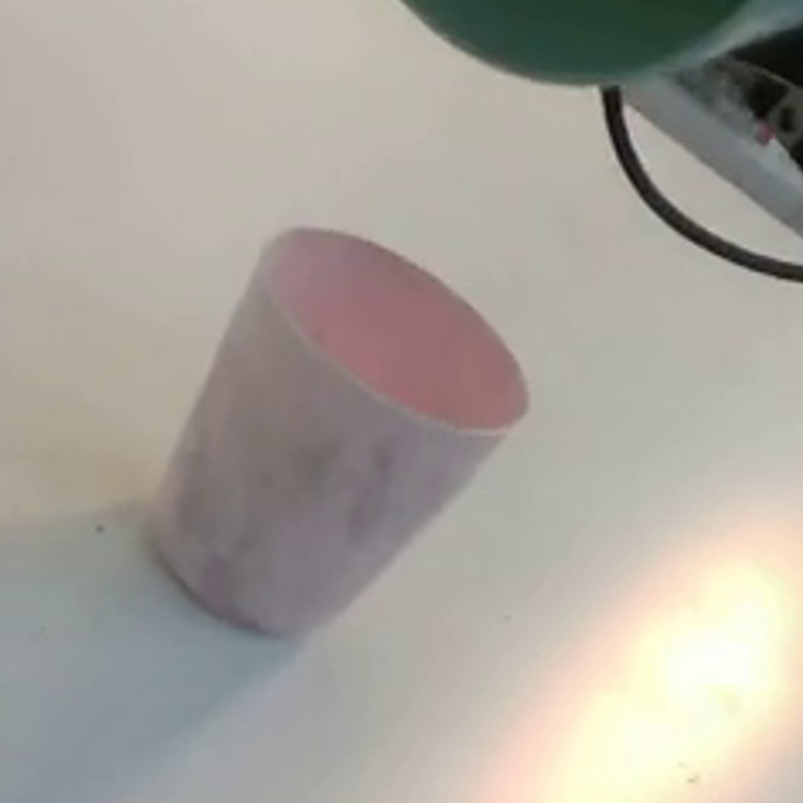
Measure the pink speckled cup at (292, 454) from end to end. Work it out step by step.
Real size: about 11.0 cm
Opposite edges: (184, 585), (436, 282)
Apparent size = sqrt((436 - 184)^2 + (585 - 282)^2) = 394 px
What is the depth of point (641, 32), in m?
0.259
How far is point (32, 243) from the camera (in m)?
0.670
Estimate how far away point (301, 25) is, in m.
0.953
